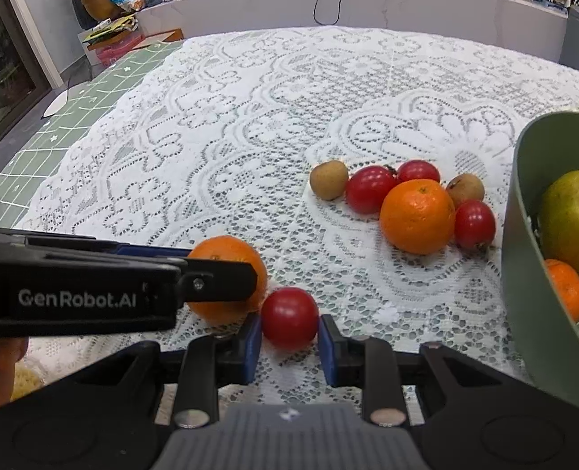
<question>Let me know the depth of the red tomato seen at column 289, row 318. In centimeters, please. No need to be exact. Format: JSON</question>
<answer>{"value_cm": 14}</answer>
<question>how far apart the red tomato seen at column 289, row 318 and the spot at column 198, row 447
In centimeters, please. No need to be exact. Format: JSON</question>
<answer>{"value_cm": 10}</answer>
<question>Depth-wise, which is further back, the spot at column 570, row 187 or the spot at column 404, row 448? Format: JSON</question>
<answer>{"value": "spot at column 570, row 187"}</answer>
<question>What's the range from the camera to the spot at column 198, row 447? In centimeters, please. No need to be exact. Format: JSON</question>
<answer>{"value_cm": 4}</answer>
<question>From this vantage point, how far off is the spot at column 56, row 144? In centimeters, please. No need to be exact. Format: JSON</question>
<answer>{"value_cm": 38}</answer>
<question>Give me the depth of the spot at column 364, row 3. In centimeters, please. No need to be exact. Format: JSON</question>
<answer>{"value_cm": 129}</answer>
<question>In this photo, does the spot at column 326, row 224 lie less than 12 cm from the point the shot was taken from? Format: JSON</question>
<answer>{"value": false}</answer>
